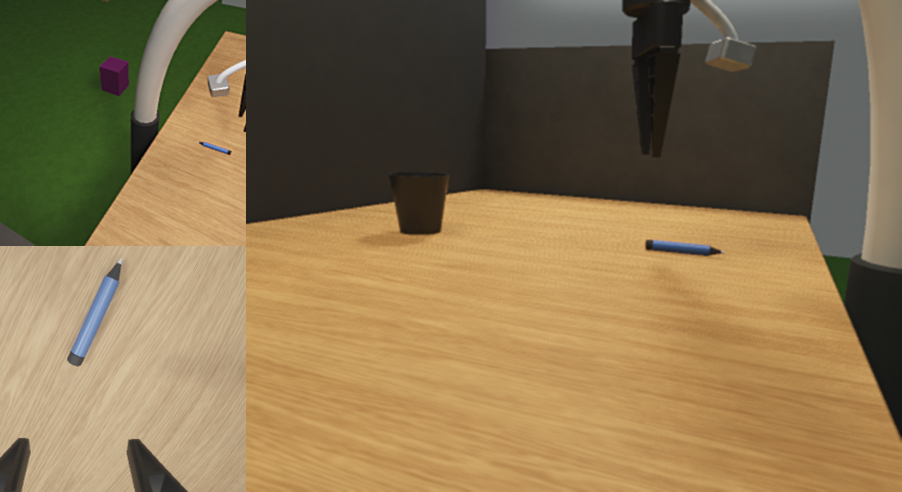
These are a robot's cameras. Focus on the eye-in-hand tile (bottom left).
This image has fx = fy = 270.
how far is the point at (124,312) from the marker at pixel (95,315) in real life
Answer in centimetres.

Best guess: 2.8 cm.

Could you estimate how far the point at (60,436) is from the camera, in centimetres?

Estimated at 25.5 cm.

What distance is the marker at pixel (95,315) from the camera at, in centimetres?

Its depth is about 20.3 cm.

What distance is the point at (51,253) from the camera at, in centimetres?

Somewhere near 19.3 cm.

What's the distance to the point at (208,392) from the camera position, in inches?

It's roughly 10.2 in from the lens.

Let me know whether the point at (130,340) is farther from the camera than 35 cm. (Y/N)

N

